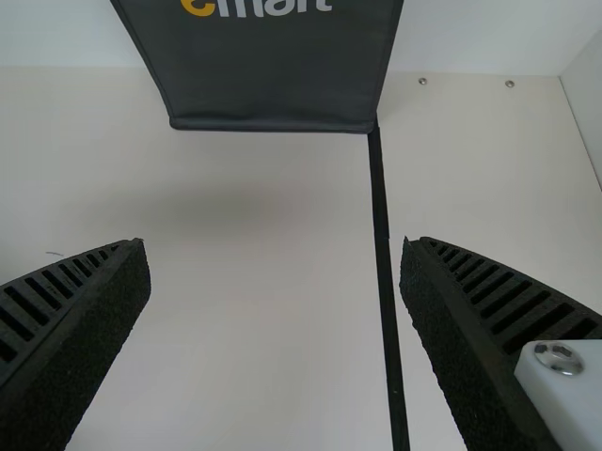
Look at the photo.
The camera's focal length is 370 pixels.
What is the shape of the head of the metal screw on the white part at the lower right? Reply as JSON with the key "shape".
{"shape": "round"}
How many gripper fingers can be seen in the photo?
Two gripper fingers can be seen.
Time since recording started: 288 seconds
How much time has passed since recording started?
288 seconds have passed since recording started.
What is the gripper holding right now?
Nothing
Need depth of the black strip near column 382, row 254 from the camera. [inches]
It's roughly 18.2 inches from the lens.
